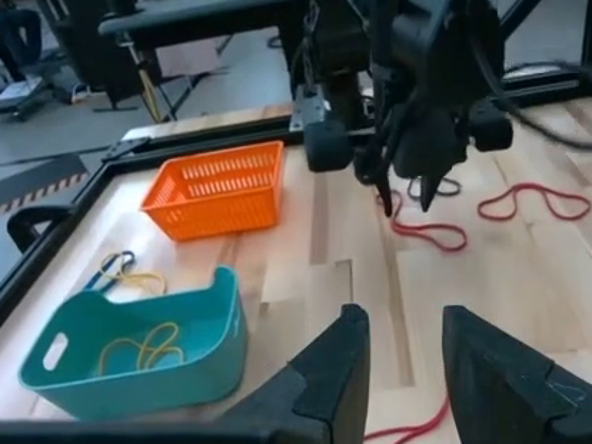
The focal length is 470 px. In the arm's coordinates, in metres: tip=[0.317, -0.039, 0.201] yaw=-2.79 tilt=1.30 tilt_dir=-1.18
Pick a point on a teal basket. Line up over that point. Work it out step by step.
Teal basket: pixel (126, 391)
Where the gripper would land: below the picture
Gap right in the picture ≈ -0.201 m
Gap up in the picture ≈ 0.122 m
Picture right, in the arm's axes = (cos(yaw), sin(yaw)) = (cos(-2.79), sin(-2.79)) = (-0.939, -0.344)
Picture up, in the arm's axes = (-sin(yaw), cos(yaw)) = (0.344, -0.939)
Move = gap right × picture right + gap up × picture up = -0.201 × (-0.939, -0.344) + 0.122 × (0.344, -0.939) = (0.231, -0.045) m
Goal = tip + move = (0.317, -0.039) + (0.231, -0.045) = (0.548, -0.084) m
Length of the move = √(0.231² + (-0.045)²) = 0.235 m
Lined up to begin with (within 0.02 m)? 0.235 ≥ 0.02, so no
